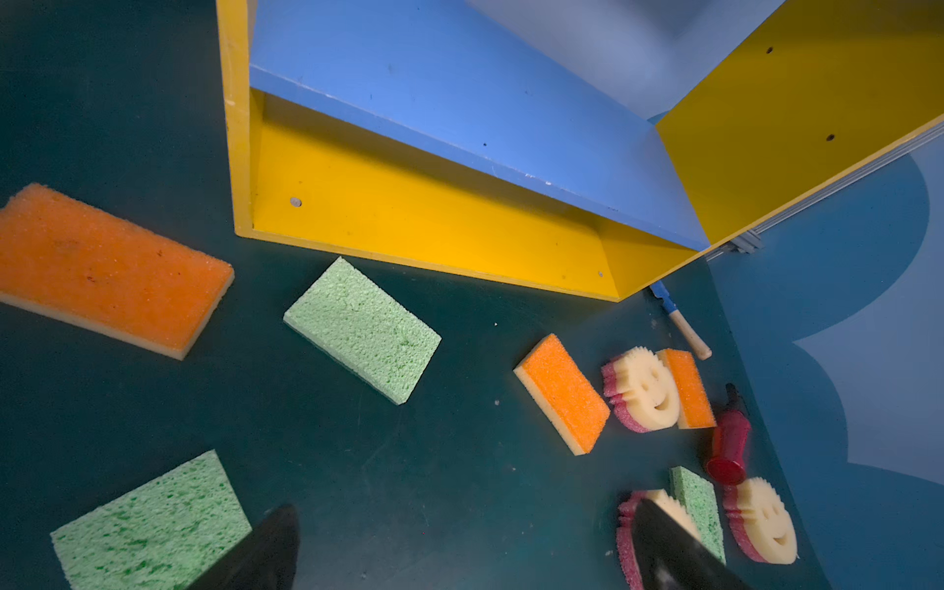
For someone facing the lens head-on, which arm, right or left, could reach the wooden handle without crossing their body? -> left
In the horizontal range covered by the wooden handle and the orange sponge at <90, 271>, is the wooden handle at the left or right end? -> right
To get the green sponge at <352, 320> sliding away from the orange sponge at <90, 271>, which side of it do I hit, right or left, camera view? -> left
